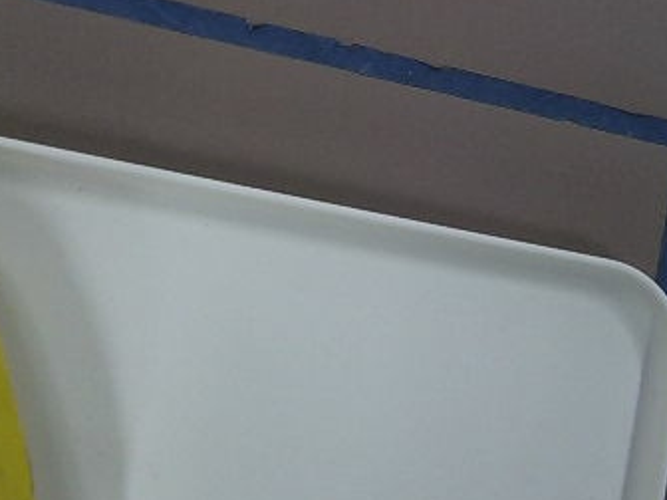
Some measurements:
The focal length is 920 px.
- depth of the spot at (80, 129)
- About 0.309 m from the camera.
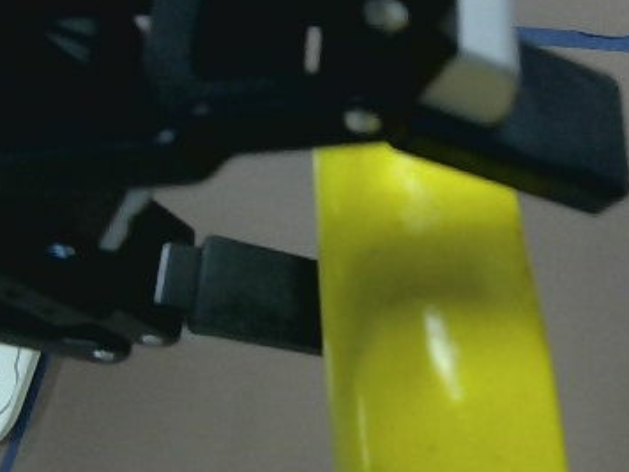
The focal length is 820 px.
- depth of the spot at (13, 363)
- About 0.550 m from the camera.
